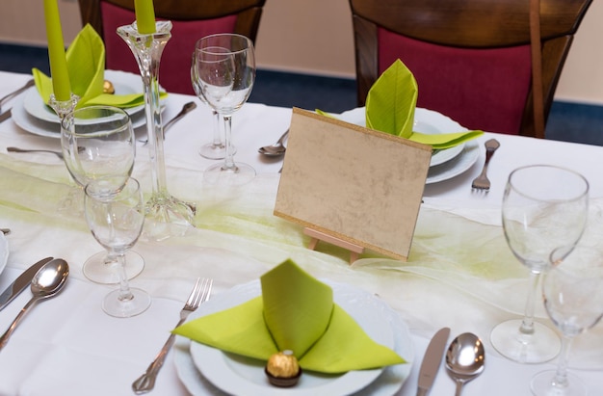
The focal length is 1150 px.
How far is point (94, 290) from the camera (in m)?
1.48
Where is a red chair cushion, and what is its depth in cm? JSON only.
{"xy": [464, 80], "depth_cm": 216.6}
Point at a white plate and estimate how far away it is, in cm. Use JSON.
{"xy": [420, 125], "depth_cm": 184.0}
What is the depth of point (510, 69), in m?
2.12
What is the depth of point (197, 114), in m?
1.94
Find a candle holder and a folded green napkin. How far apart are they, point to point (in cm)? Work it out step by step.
Candle holder: pixel (160, 198), depth ≈ 162.8 cm
Folded green napkin: pixel (293, 326), depth ≈ 131.6 cm
Difference in the image plane ≈ 24.0 cm
Depth difference = 162.8 - 131.6 = 31.2 cm
Total distance = √(difference in the image plane² + depth difference²) = √(24.0² + 31.2²) = 39.4 cm
